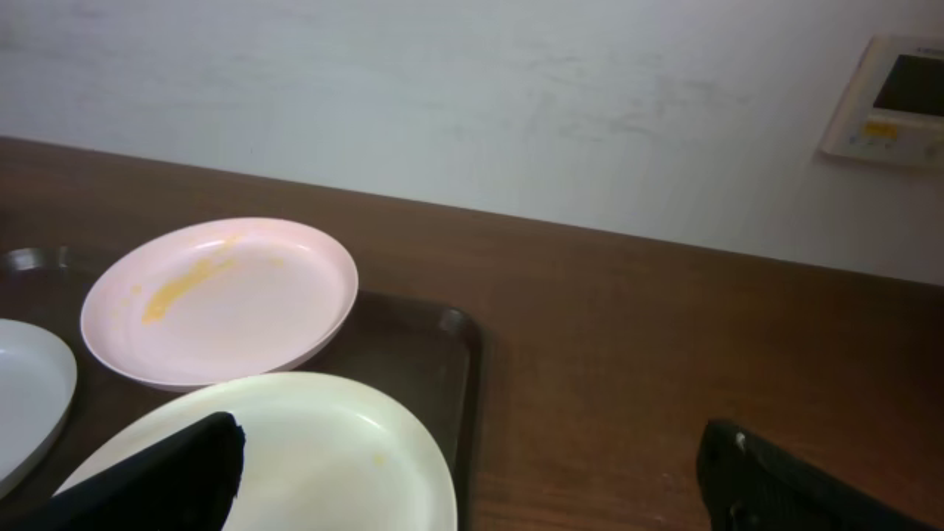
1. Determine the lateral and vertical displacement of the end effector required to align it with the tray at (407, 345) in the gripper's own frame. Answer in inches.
1.9in left, 5.6in down
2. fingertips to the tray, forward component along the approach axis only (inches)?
9.5in
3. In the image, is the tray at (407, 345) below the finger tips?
no
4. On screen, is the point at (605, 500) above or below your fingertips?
below
